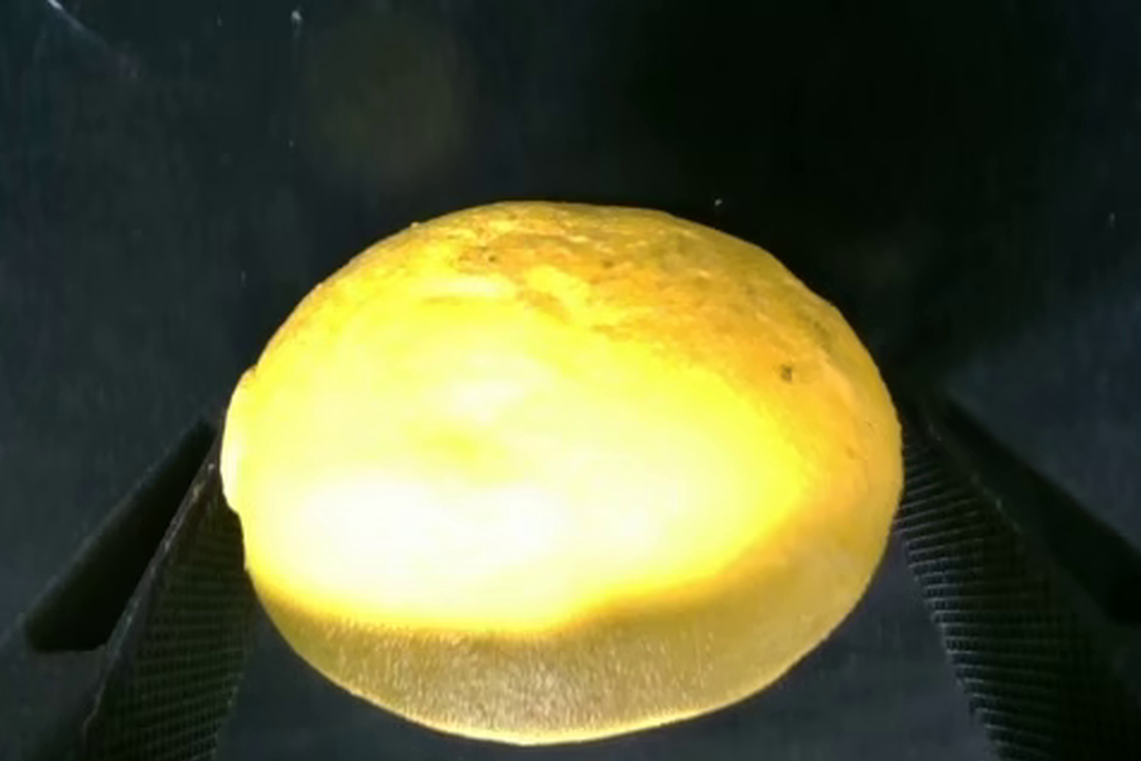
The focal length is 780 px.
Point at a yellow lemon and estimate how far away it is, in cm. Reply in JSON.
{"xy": [563, 441], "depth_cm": 7.1}
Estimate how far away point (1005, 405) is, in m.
0.125
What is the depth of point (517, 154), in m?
0.095
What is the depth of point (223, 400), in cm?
11.9
